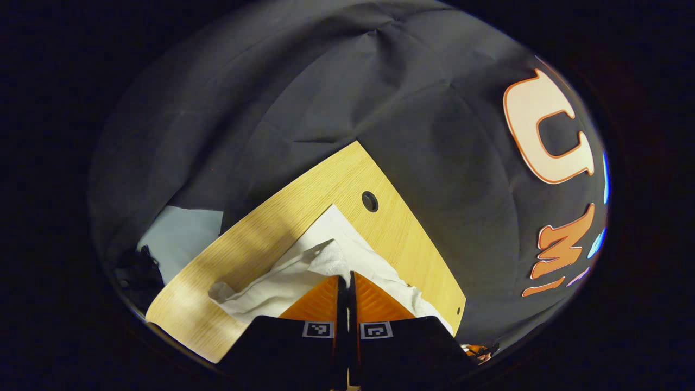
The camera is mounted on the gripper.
Please compute the straight-line distance between the surface at <476, 163> and the surface at <389, 107>. -> Around 25.8cm.
Which one's nearer, the surface at <436, 193> or the surface at <485, 151>? -> Pretty sure it's the surface at <485, 151>.
Which of these two is further from the camera: the surface at <389, 107>, the surface at <391, 190>? -> The surface at <391, 190> is deeper.
is the surface at <422, 150> closer than 24cm to the camera
Yes or no? -> no
how far away is the surface at <482, 275> from the camera in this shot -> About 47.0cm from the camera.
